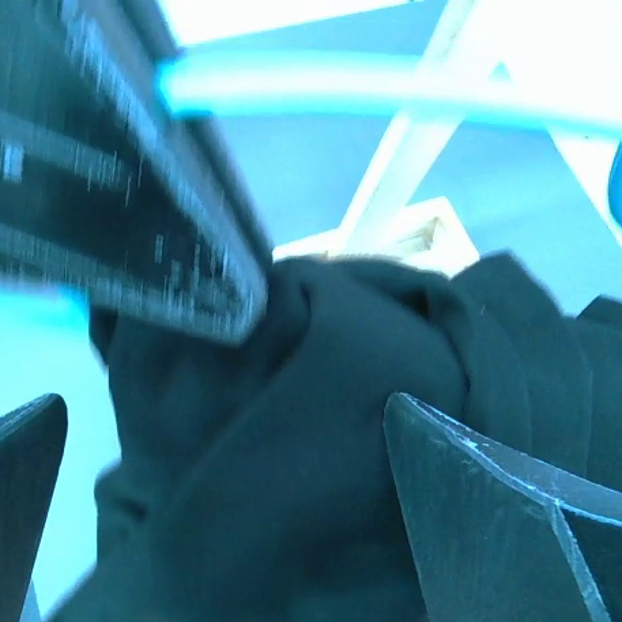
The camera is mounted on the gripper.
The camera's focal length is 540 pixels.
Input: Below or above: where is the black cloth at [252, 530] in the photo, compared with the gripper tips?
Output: below
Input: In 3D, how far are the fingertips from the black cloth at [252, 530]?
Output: approx. 0.034 metres
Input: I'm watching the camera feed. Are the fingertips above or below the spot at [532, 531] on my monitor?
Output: above
